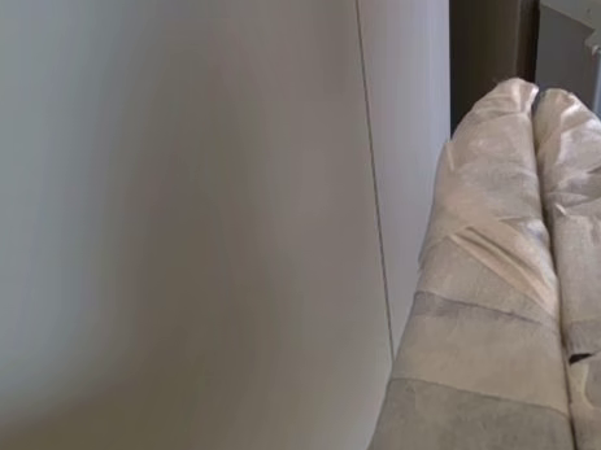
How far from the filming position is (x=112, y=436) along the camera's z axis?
0.51 meters

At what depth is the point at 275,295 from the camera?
0.53 meters

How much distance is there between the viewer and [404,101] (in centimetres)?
49.9

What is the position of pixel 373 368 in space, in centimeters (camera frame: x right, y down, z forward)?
(5.8, 11.1, 67.1)

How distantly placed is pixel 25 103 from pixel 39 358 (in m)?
0.14

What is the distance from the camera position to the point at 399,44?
0.47 meters

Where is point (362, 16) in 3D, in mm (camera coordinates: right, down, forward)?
(32, -108, 435)

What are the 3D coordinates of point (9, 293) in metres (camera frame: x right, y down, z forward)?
(-0.123, 0.029, 0.401)

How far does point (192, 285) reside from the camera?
0.47 metres

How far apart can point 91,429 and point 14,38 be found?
24.2 centimetres

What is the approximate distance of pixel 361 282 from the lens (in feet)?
1.91

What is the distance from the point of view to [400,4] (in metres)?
0.45

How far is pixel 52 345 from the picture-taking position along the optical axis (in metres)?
0.44

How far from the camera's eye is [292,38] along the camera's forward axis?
413 mm
